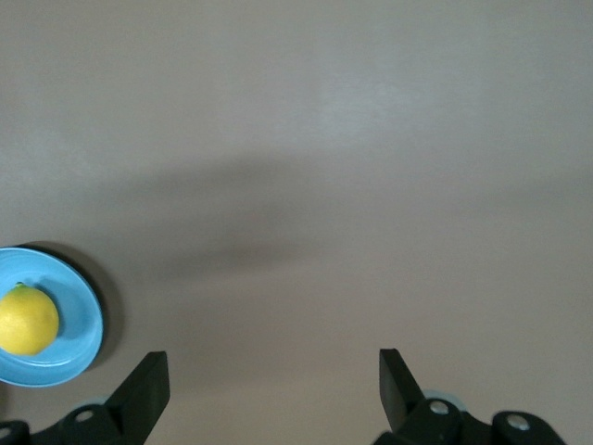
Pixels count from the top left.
1. Would moving the gripper 5 inches in its pointing direction leave it still before the lemon near (30, 320)?
Yes
2. Is the lemon near (30, 320) located on the left relative to the gripper in this image?
Yes
